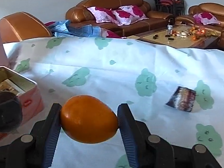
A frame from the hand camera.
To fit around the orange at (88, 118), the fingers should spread 38 millimetres.
